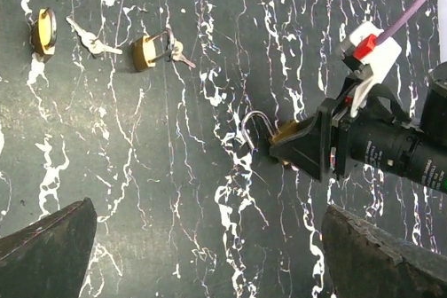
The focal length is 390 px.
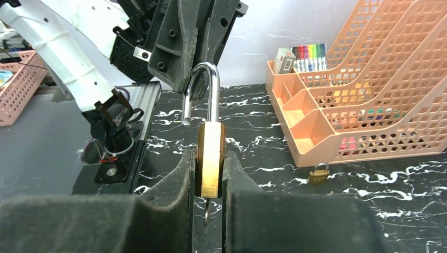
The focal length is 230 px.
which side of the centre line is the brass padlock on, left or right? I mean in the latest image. Right.
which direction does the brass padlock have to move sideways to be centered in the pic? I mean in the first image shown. Right.
